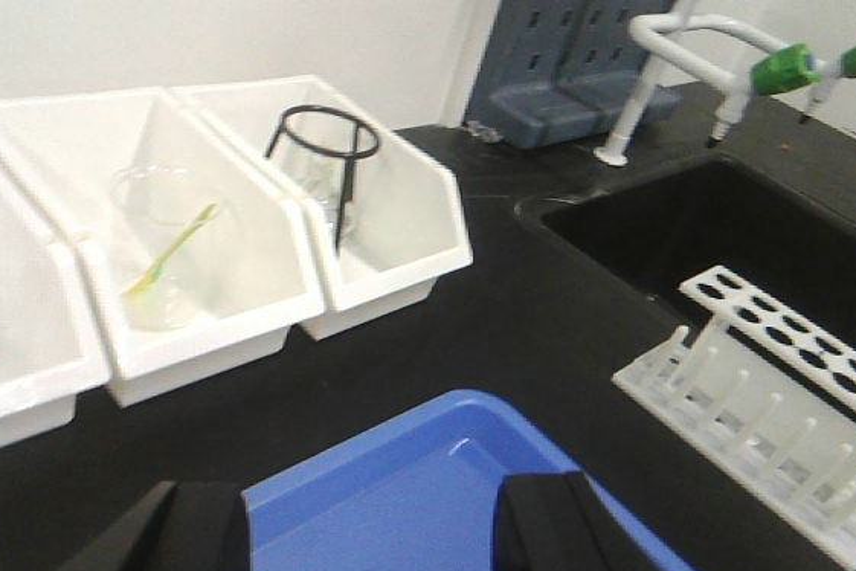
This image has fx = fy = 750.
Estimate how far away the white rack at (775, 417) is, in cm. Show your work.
Actual size ≈ 13.6 cm
Edges: (730, 475), (838, 339)
Size in pixels = sqrt((838 - 730)^2 + (475 - 339)^2) = 174 px
Depth = focal length * actual size / size in pixels = 750 * 13.6 / 174 = 58.6 cm
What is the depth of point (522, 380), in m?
0.620
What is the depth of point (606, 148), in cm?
101.5
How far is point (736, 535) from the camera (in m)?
0.547
